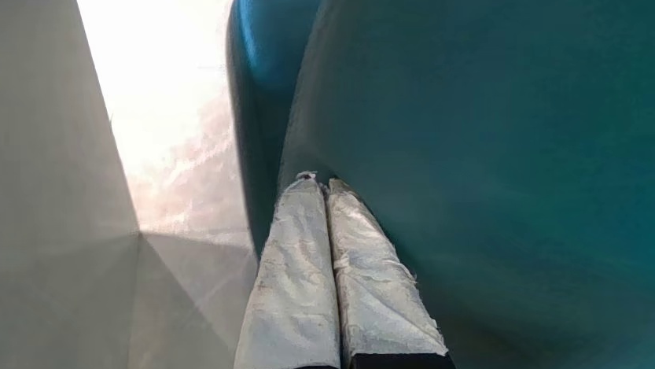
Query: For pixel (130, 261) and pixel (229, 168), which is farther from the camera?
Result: pixel (229, 168)
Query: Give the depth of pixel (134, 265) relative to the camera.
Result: around 994 mm
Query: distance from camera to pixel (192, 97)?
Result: around 1382 mm
